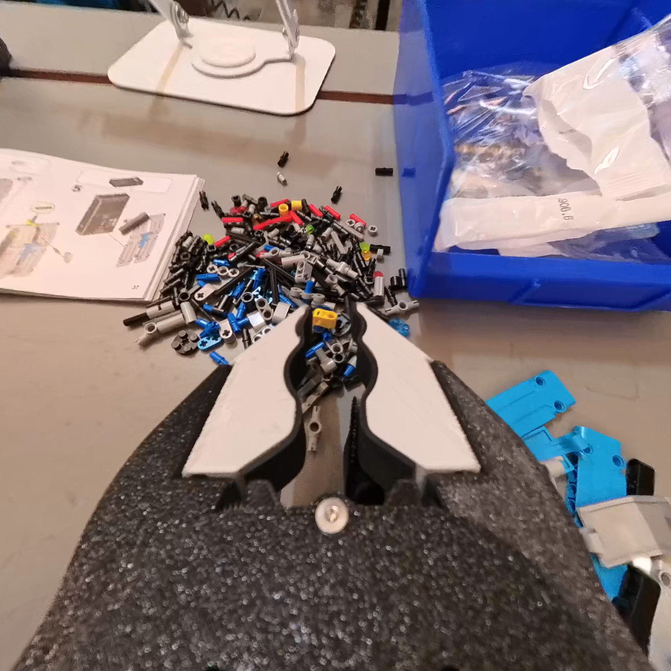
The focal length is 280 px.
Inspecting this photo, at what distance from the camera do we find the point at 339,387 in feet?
0.564

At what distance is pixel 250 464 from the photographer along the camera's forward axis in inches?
2.51

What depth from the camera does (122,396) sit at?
0.542 ft

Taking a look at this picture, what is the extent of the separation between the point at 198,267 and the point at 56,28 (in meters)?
0.435

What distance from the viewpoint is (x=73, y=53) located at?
32.4 centimetres

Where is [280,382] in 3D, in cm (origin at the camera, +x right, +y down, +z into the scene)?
(-1.7, 1.5, 8.6)

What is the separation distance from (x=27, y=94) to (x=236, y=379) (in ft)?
1.417

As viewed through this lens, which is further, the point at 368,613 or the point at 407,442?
the point at 407,442

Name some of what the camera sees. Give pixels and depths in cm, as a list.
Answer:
- bin (508, 276): 15.2 cm

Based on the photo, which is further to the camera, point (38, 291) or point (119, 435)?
point (38, 291)

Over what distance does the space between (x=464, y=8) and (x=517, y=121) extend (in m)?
0.149

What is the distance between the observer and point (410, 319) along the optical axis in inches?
7.69

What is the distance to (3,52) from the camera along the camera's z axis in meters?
0.301

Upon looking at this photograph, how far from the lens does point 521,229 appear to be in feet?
0.544

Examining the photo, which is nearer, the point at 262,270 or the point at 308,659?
the point at 308,659

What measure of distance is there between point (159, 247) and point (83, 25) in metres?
0.399

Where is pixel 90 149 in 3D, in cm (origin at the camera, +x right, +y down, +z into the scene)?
(-22.3, -16.9, 25.7)

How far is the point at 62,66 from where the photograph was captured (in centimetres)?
31.2
